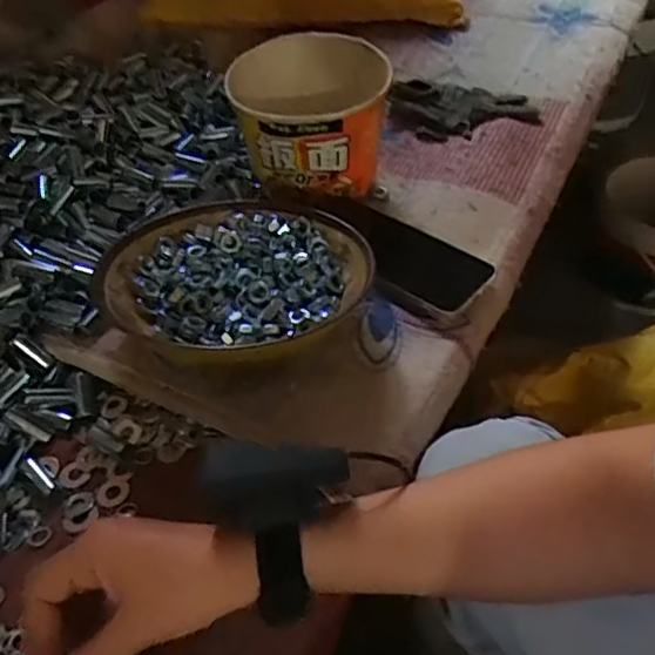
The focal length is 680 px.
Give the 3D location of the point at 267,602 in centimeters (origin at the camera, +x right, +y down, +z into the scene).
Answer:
(-3.0, 13.5, 33.4)

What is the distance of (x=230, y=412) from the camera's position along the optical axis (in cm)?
45.8

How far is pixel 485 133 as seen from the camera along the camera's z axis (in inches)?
27.51

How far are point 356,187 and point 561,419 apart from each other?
1.281ft

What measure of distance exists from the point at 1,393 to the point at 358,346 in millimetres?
256

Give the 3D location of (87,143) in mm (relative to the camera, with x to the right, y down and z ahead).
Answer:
(-224, -172, 635)

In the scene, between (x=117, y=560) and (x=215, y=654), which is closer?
(x=117, y=560)

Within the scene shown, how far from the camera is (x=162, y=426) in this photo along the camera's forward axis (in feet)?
1.549

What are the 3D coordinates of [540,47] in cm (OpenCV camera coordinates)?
(26.1, -34.3, 83.4)

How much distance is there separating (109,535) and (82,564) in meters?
0.017

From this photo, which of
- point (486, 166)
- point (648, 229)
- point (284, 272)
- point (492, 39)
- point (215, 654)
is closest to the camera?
point (215, 654)

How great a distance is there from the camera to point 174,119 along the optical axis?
71.2 cm

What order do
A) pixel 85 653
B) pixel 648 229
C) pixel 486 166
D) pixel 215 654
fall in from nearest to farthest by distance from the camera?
pixel 85 653 < pixel 215 654 < pixel 486 166 < pixel 648 229

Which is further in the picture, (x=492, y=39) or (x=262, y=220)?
(x=492, y=39)

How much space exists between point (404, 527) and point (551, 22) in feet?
2.524

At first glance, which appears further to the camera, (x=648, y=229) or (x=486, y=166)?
(x=648, y=229)

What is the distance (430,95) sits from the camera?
751mm

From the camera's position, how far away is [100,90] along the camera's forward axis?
27.62 inches

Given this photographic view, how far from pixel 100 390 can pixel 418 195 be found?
0.337 meters

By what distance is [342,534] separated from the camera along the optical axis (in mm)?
332

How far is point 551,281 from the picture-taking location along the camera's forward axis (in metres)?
1.172

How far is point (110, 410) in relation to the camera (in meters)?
0.490

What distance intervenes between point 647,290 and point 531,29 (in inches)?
20.03
